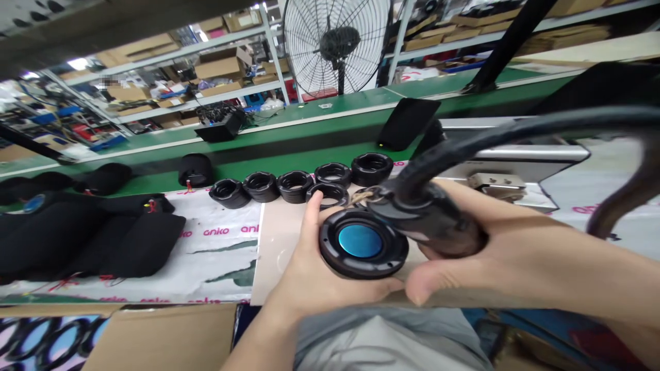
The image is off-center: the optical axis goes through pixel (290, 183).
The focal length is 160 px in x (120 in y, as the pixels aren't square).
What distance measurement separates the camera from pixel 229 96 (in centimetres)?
167.2

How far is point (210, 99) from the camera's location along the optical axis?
5.612ft

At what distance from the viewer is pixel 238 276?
291 mm

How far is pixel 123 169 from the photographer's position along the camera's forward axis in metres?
0.590

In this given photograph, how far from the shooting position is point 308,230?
170 mm

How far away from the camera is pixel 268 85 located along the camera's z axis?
60.61 inches

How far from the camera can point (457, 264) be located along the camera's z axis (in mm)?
105

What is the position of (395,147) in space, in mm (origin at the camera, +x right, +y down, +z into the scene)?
(272, -124, 419)

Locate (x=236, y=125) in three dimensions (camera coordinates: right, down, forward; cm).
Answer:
(-23.9, -34.4, 71.6)

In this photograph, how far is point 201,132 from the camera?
692mm

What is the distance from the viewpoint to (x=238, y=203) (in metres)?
0.392
